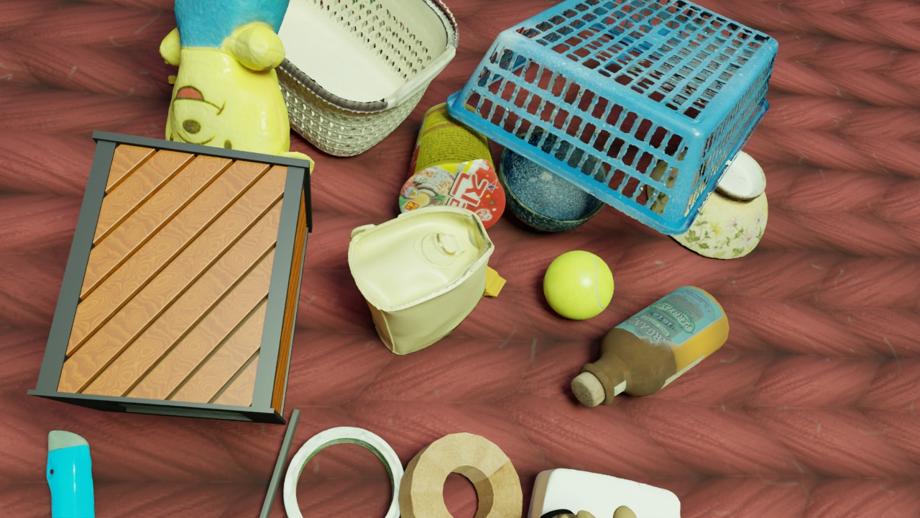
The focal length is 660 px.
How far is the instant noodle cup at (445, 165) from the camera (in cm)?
65.5
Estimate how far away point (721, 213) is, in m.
0.69
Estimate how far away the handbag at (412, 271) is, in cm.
55.8
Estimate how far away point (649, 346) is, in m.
0.57
